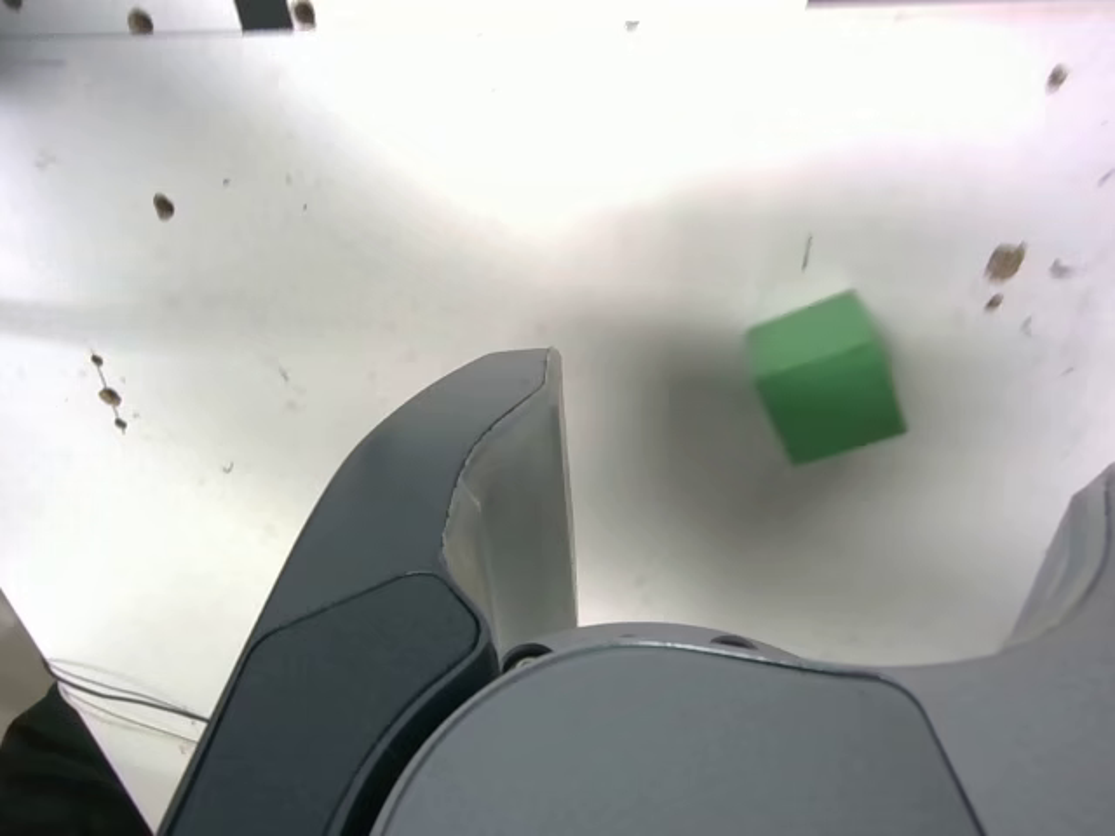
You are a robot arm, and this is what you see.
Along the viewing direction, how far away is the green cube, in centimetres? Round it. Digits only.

22

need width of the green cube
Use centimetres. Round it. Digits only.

4

